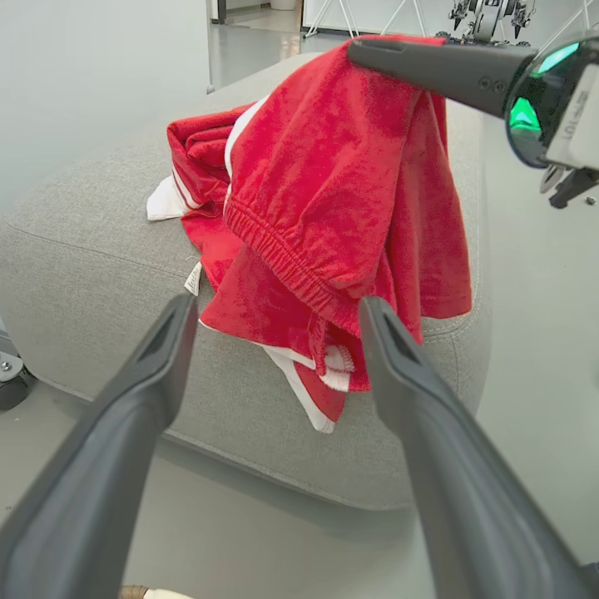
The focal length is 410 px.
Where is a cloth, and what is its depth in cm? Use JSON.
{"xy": [323, 221], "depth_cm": 21.5}
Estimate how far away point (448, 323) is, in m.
0.325
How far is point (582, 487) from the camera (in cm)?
55.3
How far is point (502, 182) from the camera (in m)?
1.297
